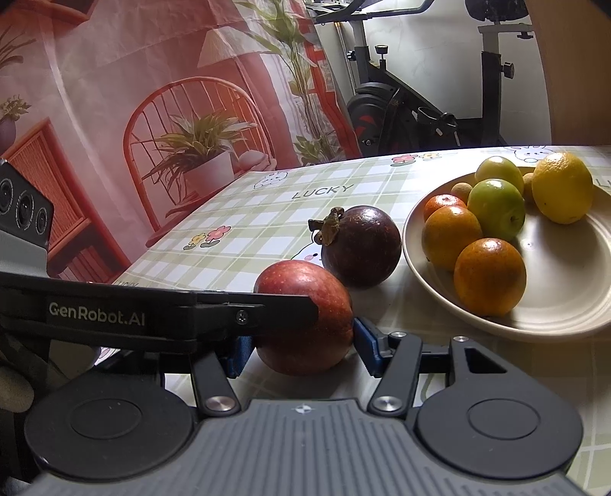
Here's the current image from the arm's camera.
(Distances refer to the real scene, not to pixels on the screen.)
So how far is pixel <168, 68> from pixel <71, 181>?
Around 15.3 inches.

So how far is pixel <335, 234> from pixel <301, 279>?
Around 2.2 inches.

So how far is pixel <91, 357> from pixel <191, 71>?
Around 30.9 inches.

I want to know how far pixel <71, 181> is from the camera.
Around 19.7 inches.

Is pixel <301, 279> in excess of 4 inches from the lens? Answer yes or no.
Yes.

Would you say pixel <326, 92> or pixel <168, 68> is farther from the camera?
Pixel <326, 92>.

